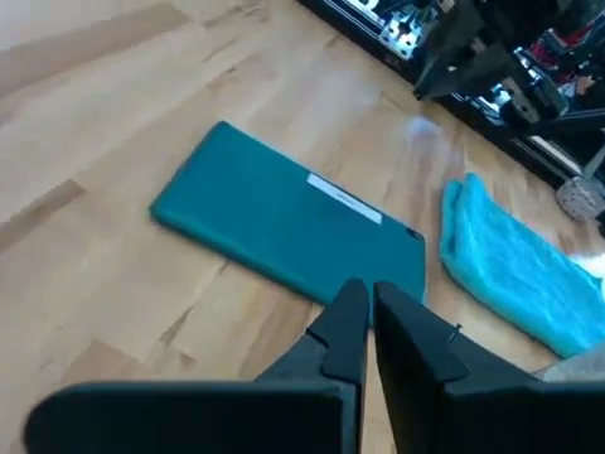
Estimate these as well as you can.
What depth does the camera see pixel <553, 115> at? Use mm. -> Measured from the camera, pixel <553, 115> is 339 mm away.
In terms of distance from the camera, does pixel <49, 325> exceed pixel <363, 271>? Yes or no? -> No
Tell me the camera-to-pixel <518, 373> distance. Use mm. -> Along the camera's viewing axis, pixel <518, 373> is 59 mm out.
